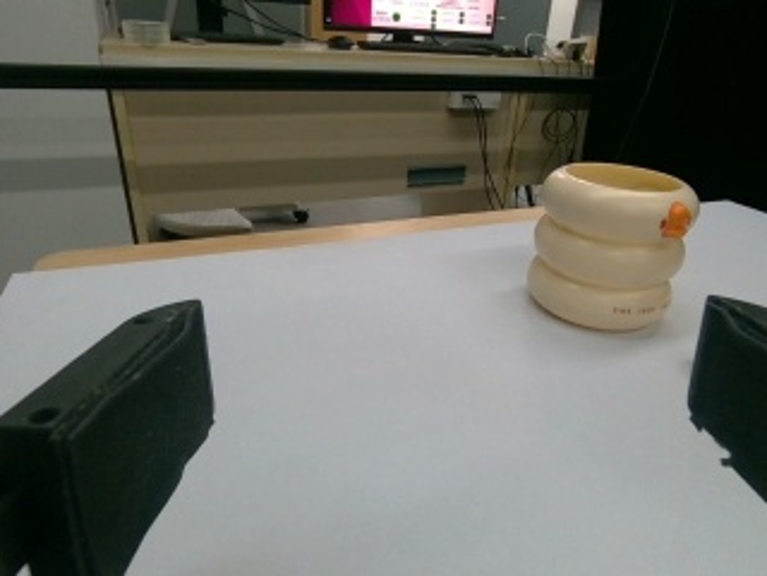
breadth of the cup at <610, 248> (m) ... 0.095
